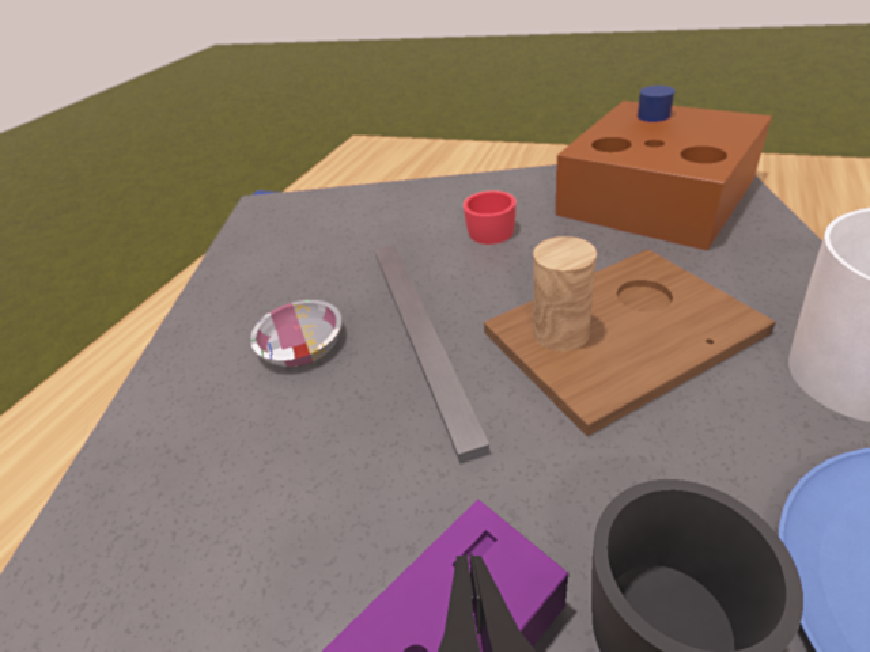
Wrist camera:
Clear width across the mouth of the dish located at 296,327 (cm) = 5.0
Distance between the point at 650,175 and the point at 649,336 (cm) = 12.5
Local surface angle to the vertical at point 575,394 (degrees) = 90
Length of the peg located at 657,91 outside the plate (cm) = 1.9
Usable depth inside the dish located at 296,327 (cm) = 0.9
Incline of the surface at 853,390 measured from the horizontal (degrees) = 85
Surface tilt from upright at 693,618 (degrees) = 90
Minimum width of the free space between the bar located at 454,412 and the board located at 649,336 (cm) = 2.8
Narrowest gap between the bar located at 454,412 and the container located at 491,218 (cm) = 5.6
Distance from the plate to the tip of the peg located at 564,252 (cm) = 5.3
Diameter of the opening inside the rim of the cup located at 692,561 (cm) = 4.8
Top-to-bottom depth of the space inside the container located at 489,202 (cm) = 2.2
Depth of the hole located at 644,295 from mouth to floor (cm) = 0.5
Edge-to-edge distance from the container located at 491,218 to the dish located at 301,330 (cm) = 12.2
